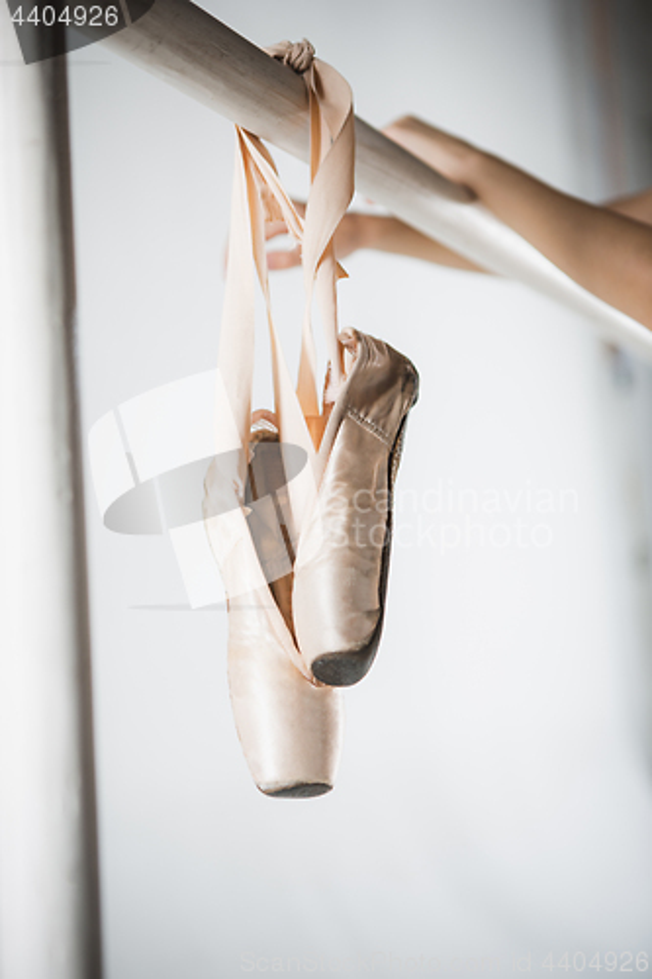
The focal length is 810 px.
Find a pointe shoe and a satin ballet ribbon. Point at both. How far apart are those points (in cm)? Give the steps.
Pointe shoe: pixel (267, 643), depth: about 49.3 cm
Satin ballet ribbon: pixel (241, 324), depth: about 53.5 cm
Offset in the image plane: about 20.4 cm
Depth offset = 53.5 - 49.3 = 4.2 cm
Distance = sqrt(offset in the image plane^2 + depth offset^2) = sqrt(20.4^2 + 4.2^2) = 20.8 cm
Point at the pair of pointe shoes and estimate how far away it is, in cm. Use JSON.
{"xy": [316, 578], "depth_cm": 46.6}
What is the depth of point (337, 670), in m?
0.457
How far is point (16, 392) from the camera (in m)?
0.655
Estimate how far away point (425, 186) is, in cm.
75.2
